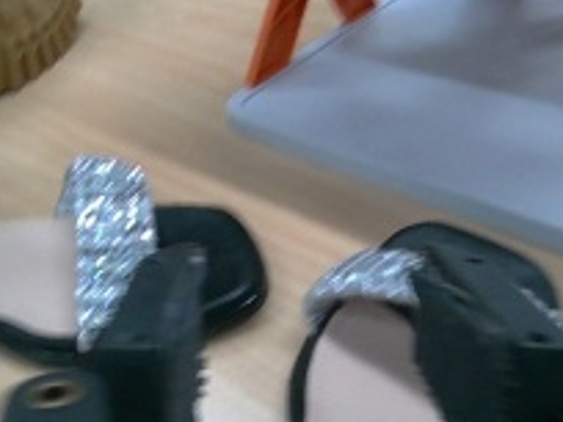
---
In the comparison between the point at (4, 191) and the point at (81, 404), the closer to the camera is the point at (81, 404).
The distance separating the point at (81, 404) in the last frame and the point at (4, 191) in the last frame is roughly 29.7 centimetres.
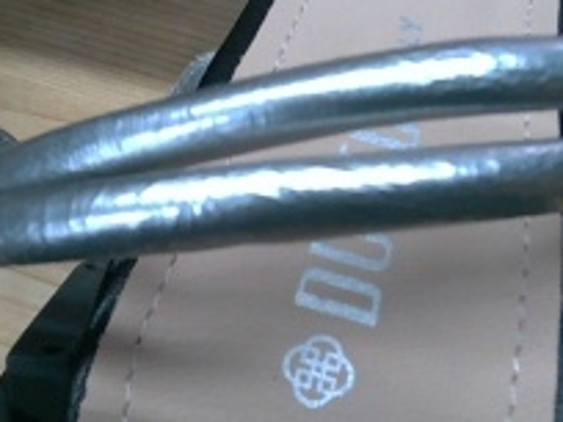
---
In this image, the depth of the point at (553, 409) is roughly 5.7 centimetres.
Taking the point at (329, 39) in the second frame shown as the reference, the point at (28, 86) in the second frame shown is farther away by 7.2 centimetres.
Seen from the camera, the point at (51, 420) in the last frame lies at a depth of 6.0 centimetres.
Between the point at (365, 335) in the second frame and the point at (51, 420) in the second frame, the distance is 3.4 centimetres.
